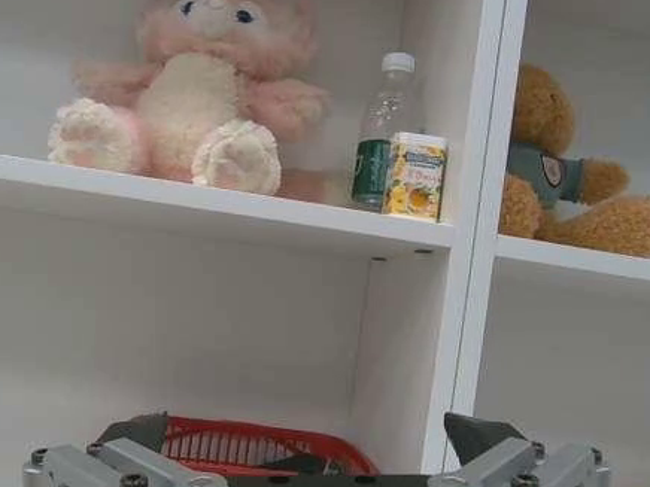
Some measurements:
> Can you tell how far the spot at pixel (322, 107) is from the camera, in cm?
Approximately 58.2 centimetres.
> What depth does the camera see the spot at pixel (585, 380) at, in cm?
Approximately 76.1 centimetres.
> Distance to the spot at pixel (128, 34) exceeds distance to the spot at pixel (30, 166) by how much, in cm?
Approximately 25.5 centimetres.
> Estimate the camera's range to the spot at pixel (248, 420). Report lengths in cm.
Approximately 67.0 centimetres.
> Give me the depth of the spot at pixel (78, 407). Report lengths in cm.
Approximately 63.2 centimetres.
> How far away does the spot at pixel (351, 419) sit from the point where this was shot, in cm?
Approximately 68.6 centimetres.
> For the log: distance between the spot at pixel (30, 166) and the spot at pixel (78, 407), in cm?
Approximately 33.0 centimetres.
